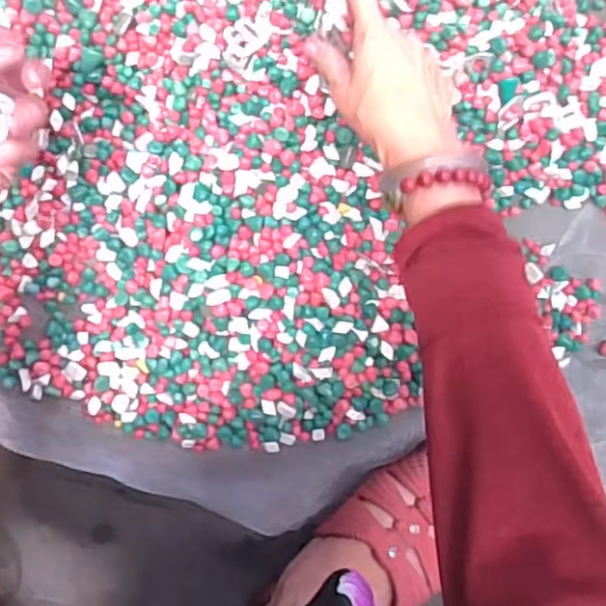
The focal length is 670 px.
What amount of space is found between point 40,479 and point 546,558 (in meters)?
0.390

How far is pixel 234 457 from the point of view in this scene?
52.8 centimetres

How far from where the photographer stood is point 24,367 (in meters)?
0.511

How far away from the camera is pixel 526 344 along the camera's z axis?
0.314m

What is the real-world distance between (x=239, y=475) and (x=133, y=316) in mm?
145

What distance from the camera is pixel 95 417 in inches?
20.49

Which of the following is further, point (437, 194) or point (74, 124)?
point (74, 124)

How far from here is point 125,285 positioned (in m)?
0.508

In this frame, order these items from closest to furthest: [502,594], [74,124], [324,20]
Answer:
[502,594] < [324,20] < [74,124]

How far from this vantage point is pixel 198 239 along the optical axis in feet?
1.625

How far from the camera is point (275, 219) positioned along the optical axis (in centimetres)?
48.9

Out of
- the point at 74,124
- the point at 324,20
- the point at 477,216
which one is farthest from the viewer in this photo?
the point at 74,124

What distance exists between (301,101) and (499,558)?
31.9cm

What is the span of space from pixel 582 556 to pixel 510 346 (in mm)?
88

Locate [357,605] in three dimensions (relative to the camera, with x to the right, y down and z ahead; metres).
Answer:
(0.027, 0.147, 0.345)

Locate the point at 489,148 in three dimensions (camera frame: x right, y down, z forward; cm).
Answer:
(14.3, -11.9, 50.5)

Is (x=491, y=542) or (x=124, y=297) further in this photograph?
(x=124, y=297)

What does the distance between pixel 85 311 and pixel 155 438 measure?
11.2cm

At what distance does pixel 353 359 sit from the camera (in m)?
0.514

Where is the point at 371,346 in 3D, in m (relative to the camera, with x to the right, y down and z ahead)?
(0.052, 0.032, 0.511)

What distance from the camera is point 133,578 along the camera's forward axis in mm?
541

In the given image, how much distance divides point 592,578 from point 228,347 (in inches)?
11.85

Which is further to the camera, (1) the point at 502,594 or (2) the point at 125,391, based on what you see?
(2) the point at 125,391
